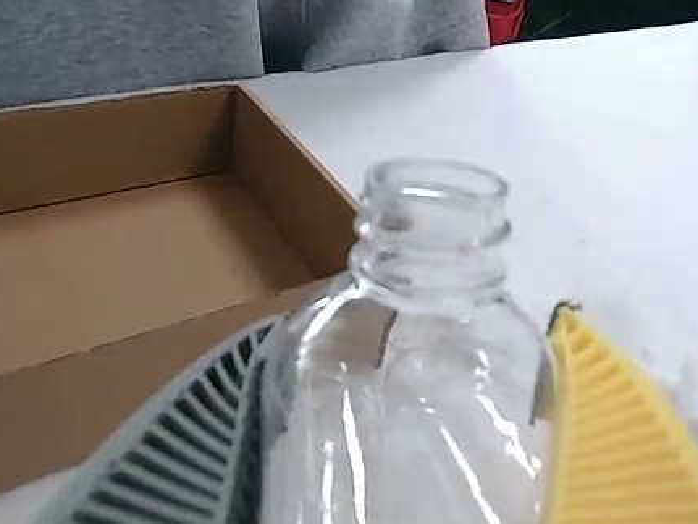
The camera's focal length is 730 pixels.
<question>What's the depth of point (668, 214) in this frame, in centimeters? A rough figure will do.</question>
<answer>It's about 47 cm away.</answer>
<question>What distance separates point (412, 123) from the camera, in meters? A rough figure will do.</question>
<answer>0.57 m, roughly.</answer>
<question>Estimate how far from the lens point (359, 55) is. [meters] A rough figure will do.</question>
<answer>0.60 m from the camera.</answer>
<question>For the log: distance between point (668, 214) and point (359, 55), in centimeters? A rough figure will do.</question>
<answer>The distance is about 28 cm.</answer>
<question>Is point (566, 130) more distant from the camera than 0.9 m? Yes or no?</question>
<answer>No</answer>
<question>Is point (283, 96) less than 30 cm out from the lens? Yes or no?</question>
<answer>No</answer>
